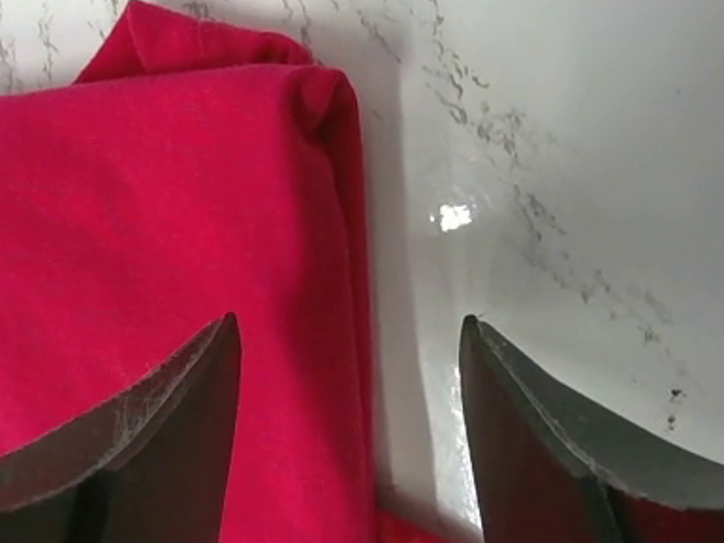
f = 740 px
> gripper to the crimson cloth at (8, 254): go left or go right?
left
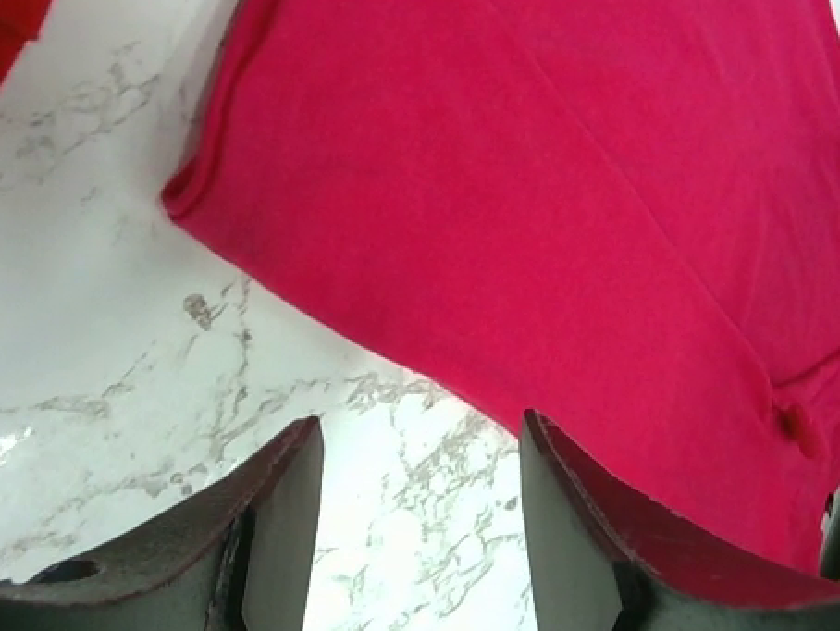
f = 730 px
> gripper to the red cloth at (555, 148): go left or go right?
right
